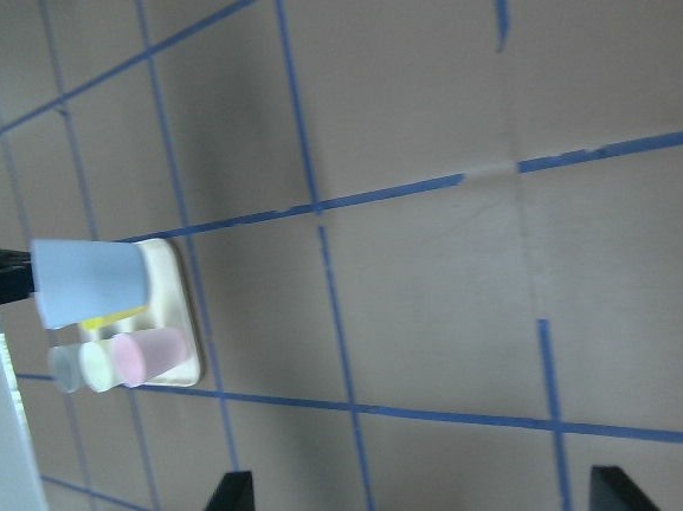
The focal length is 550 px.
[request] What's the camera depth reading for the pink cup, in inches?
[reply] approximately 29.4 in
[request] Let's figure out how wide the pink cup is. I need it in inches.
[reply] approximately 2.6 in
